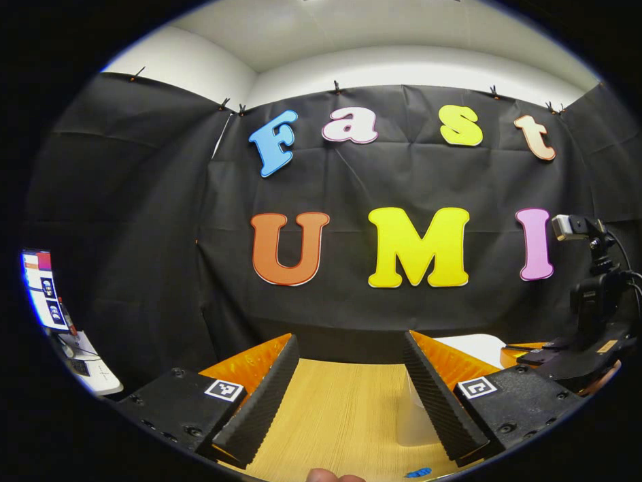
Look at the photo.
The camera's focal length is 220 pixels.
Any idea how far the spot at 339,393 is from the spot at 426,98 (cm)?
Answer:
Somewhere around 124.0cm.
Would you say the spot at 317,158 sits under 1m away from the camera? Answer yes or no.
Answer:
yes
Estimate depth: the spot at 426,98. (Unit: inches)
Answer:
About 25.0in.
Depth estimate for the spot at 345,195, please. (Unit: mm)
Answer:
It's about 684mm away.
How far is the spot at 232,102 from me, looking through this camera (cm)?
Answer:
77.6cm from the camera.
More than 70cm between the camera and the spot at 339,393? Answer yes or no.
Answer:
no
